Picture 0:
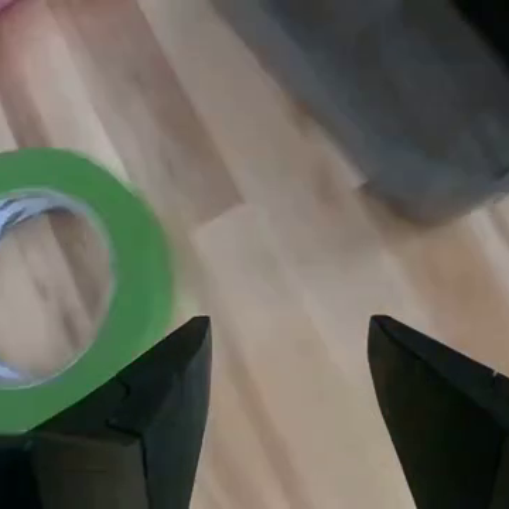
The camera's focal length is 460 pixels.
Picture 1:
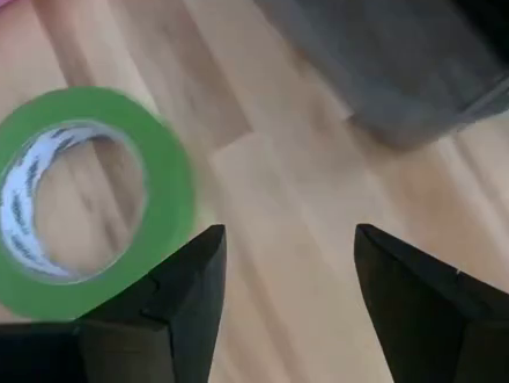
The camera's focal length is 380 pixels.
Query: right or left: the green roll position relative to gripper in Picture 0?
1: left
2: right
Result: 1
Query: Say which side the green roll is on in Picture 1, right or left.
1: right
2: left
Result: 2
